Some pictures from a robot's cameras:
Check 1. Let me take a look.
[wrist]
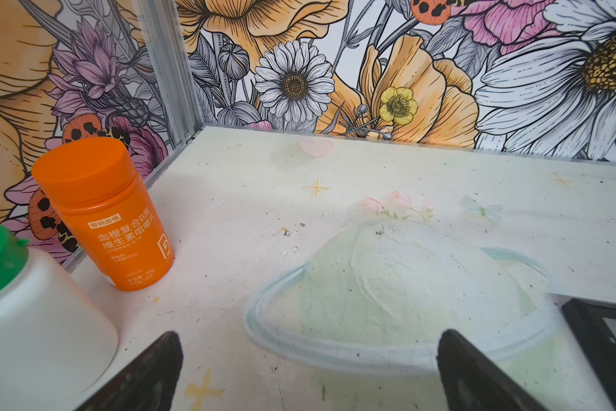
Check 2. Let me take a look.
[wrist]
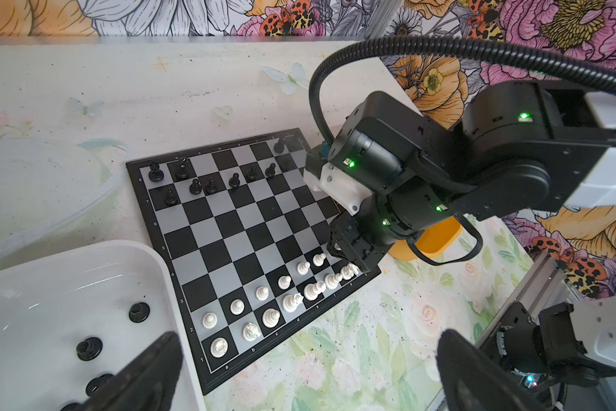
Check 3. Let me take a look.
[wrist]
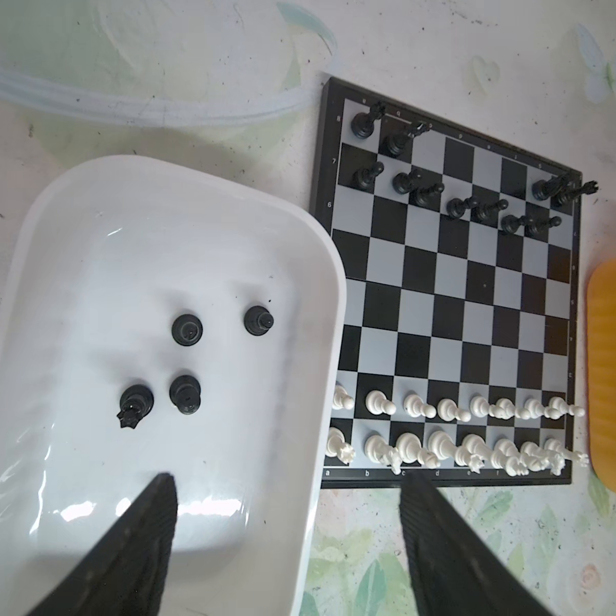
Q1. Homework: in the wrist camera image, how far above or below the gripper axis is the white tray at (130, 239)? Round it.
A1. 0.02m up

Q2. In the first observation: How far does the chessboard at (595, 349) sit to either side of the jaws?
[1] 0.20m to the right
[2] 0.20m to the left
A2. 1

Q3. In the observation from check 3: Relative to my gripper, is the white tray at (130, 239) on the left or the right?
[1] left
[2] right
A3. 1

